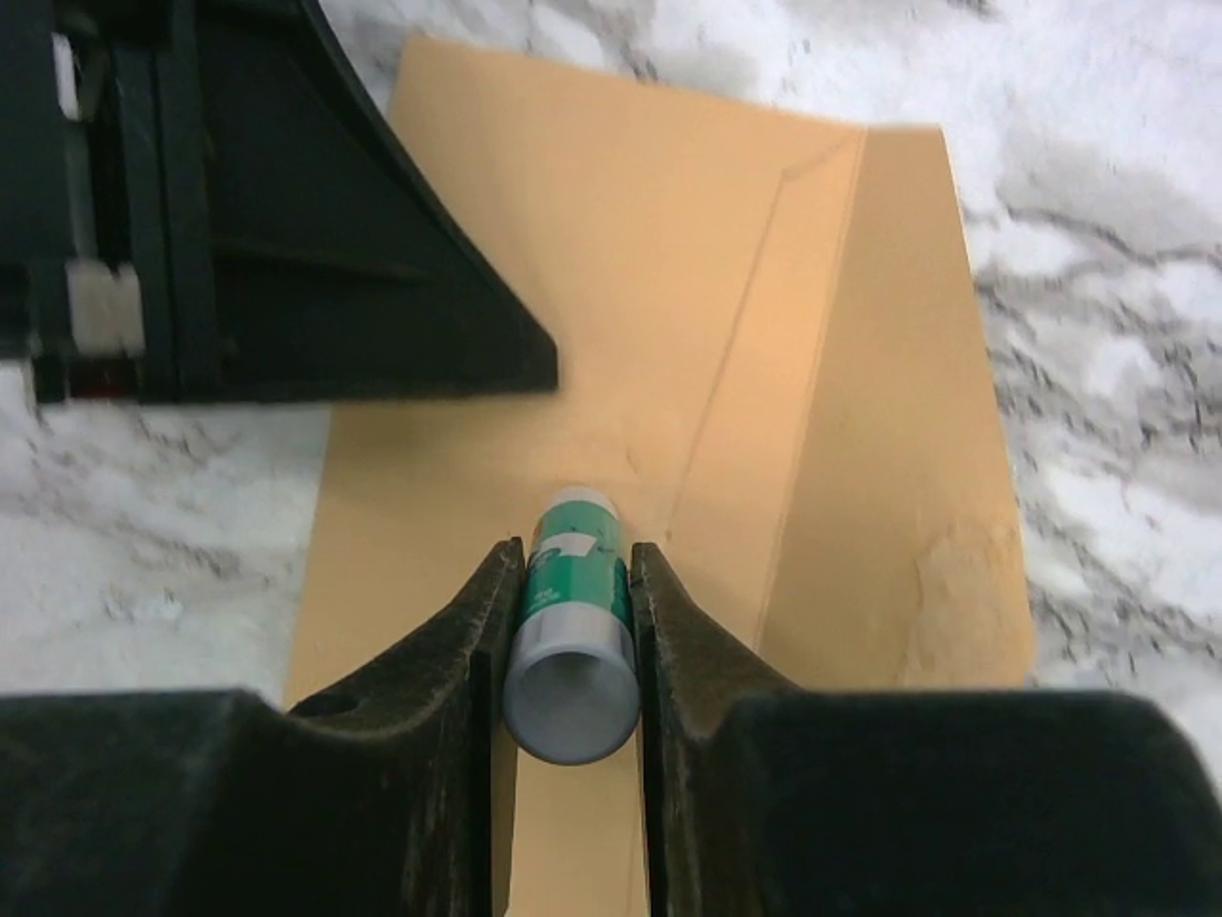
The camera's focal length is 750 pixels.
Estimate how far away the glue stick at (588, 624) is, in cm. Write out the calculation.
Real size ~ 1.7 cm
Opposite edges: (518, 624), (629, 624)
Size in pixels = 629 - 518 = 111 px
Distance = focal length * real size / size in pixels = 750 * 1.7 / 111 = 11.5 cm
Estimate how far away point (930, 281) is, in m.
0.178
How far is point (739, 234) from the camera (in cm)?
17.6
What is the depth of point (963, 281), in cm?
17.8
